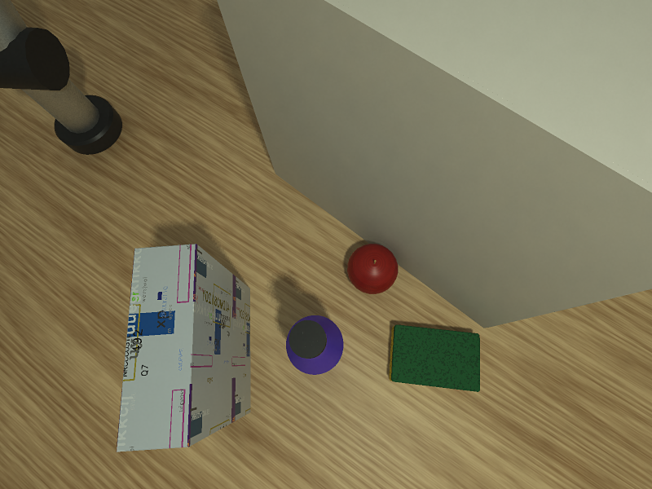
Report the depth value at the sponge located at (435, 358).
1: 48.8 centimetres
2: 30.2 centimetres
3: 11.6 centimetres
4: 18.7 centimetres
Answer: 1: 48.8 centimetres
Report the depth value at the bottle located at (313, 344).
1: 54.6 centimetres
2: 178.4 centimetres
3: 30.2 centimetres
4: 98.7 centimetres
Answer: 3: 30.2 centimetres
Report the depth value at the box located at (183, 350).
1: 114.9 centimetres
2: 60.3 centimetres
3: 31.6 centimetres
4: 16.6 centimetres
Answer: 3: 31.6 centimetres
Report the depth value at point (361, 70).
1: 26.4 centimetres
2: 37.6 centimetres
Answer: 1: 26.4 centimetres
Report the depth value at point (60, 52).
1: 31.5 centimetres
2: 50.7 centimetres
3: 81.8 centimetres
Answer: 2: 50.7 centimetres
